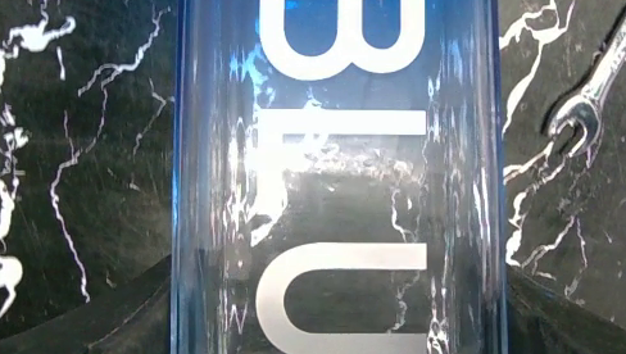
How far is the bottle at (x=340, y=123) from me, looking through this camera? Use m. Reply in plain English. From where the picture was taken, the bottle at (x=340, y=123) is about 0.094 meters away.
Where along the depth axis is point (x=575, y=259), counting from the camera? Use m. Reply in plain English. In this image, the depth of point (x=575, y=259) is roughly 0.329 meters.
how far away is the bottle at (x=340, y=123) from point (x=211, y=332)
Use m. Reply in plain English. Point (x=211, y=332) and the bottle at (x=340, y=123) sit about 0.042 meters from each other.
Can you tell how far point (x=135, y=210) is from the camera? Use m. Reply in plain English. Point (x=135, y=210) is at a depth of 0.243 meters.
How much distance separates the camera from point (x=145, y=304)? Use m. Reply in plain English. The distance between the lens and point (x=145, y=304) is 0.095 meters.
